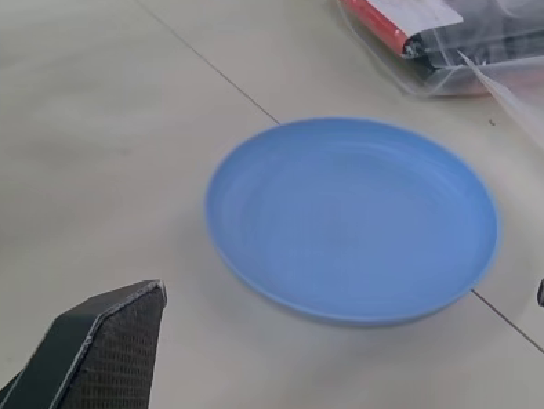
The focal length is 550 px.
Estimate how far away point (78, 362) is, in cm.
6.8
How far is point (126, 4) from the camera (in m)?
0.605
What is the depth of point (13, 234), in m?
0.362
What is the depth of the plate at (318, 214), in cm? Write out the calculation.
Real span ~ 19.0 cm
Edge pixels: (207, 192), (494, 249)
Span in pixels = sqrt((494 - 207)**2 + (249 - 192)**2) = 293 px
Distance = focal length * real span / span in pixels = 550 * 19.0 / 293 = 35.7 cm
